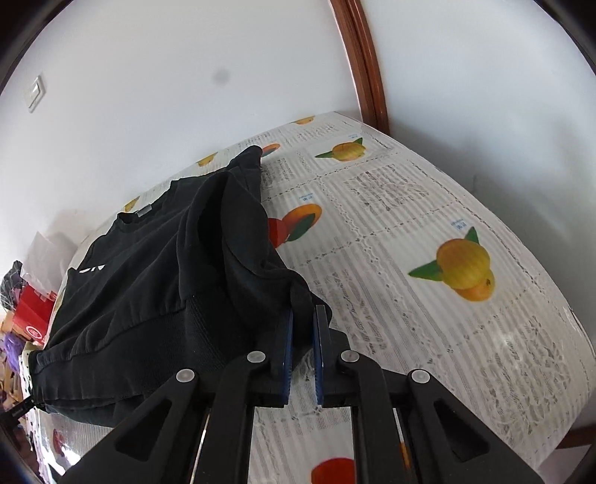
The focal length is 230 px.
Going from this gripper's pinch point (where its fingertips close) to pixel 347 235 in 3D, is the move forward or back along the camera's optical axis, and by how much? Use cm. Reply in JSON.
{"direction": "forward", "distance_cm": 8.2}

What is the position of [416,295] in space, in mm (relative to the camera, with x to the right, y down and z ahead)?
(85, 31, 156)

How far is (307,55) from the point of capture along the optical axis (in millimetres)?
384

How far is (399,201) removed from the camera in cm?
22.4

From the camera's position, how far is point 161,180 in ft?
1.62

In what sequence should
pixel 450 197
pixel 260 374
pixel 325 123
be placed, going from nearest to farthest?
pixel 260 374 < pixel 450 197 < pixel 325 123

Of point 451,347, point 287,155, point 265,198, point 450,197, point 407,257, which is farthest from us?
point 287,155

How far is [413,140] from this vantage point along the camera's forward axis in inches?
17.01

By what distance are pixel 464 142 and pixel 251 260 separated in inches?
15.47

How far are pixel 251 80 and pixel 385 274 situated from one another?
0.50 m

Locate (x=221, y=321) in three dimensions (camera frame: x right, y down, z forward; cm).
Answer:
(-4.9, 4.1, 12.9)

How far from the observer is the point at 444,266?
6.41 inches

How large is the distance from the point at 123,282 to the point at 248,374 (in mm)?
264

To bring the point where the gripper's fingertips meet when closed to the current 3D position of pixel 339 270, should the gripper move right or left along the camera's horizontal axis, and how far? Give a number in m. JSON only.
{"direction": "right", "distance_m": 0.030}

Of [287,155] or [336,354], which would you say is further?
[287,155]

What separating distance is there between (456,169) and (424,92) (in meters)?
0.16

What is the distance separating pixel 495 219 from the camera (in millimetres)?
173

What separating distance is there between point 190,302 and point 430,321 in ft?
0.53

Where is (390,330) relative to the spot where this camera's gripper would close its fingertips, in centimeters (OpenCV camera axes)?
(6.0, 1.7, 1.7)

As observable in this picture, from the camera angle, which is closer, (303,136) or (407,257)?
(407,257)

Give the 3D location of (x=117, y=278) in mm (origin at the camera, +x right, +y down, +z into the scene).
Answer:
(-240, 32, 227)

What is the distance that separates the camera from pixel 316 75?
16.74 inches

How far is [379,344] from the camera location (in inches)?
5.57

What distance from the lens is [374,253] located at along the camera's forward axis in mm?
192

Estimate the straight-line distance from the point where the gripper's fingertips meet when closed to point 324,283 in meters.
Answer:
0.06

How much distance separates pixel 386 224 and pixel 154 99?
1.806 feet
